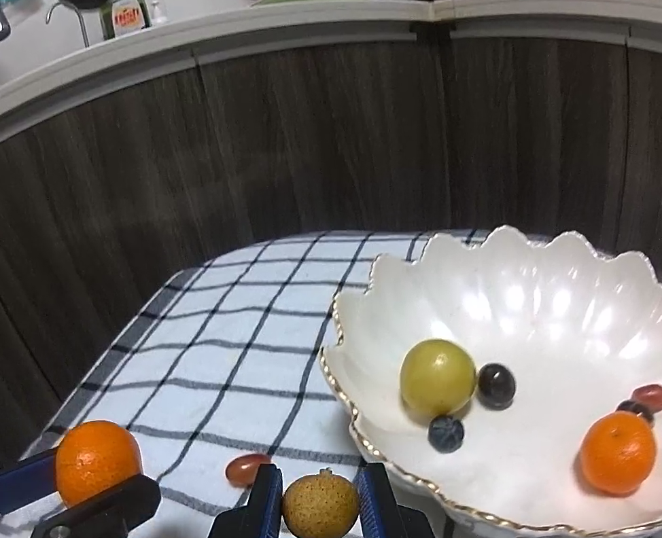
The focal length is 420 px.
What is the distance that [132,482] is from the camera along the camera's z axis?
12.0cm

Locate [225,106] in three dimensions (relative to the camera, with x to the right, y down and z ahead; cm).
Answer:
(-15.3, -25.1, 58.5)

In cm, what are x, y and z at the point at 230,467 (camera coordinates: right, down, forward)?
(-6.2, 11.8, 22.7)

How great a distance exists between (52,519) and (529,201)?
73.9 centimetres

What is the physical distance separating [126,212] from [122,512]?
537 millimetres

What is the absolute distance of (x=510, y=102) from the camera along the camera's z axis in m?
0.618

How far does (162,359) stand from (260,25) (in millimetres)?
489

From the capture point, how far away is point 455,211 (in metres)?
0.849

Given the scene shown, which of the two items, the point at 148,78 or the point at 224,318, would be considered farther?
the point at 148,78

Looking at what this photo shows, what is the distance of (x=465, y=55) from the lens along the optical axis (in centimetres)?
66.1

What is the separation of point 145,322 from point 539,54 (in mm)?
655

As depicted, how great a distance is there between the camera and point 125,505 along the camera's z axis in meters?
0.112

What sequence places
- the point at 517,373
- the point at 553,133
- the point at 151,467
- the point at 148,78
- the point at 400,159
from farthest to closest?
the point at 400,159, the point at 553,133, the point at 148,78, the point at 517,373, the point at 151,467

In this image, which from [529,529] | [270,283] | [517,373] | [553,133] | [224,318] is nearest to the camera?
[529,529]

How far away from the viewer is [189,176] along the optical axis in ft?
1.955

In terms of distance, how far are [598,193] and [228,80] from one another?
0.562 metres

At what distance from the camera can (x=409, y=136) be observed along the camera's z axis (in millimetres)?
756

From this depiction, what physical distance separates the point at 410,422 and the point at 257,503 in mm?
175

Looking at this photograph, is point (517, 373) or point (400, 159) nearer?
point (517, 373)

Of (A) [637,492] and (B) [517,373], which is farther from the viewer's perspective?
(B) [517,373]

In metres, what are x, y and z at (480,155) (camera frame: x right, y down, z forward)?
(0.274, -0.222, 0.728)

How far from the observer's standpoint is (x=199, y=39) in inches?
20.16

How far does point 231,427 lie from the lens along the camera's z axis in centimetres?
27.0
